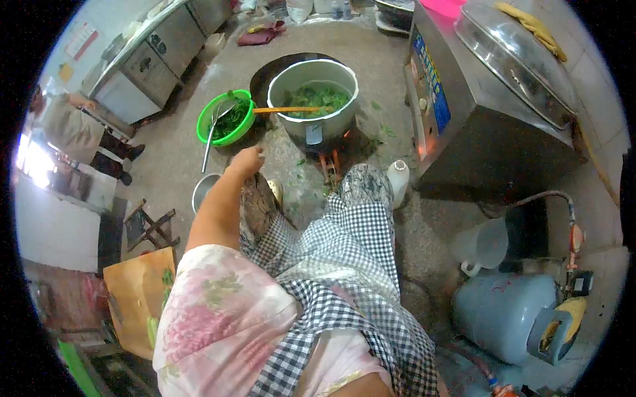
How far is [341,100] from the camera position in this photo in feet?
2.725

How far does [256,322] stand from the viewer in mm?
152

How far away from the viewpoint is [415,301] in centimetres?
79.3

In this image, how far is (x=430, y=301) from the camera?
758mm

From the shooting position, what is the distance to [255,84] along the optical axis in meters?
0.928

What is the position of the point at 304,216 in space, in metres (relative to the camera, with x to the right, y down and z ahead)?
(-0.099, 0.079, 0.958)

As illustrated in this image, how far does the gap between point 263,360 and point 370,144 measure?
3.250 ft

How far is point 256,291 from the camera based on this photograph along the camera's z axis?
193mm

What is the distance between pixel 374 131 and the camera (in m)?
1.024

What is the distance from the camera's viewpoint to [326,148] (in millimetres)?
908

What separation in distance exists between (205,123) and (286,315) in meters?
1.144

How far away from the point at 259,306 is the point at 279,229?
13.64 inches

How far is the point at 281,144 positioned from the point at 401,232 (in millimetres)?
780

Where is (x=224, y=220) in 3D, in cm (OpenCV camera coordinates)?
(-16.6, 3.4, 30.4)

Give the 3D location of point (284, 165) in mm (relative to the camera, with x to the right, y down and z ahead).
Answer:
(-225, -187, 1083)

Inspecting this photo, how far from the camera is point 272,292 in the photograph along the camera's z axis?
20.3 cm

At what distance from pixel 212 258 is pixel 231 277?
0.109 ft
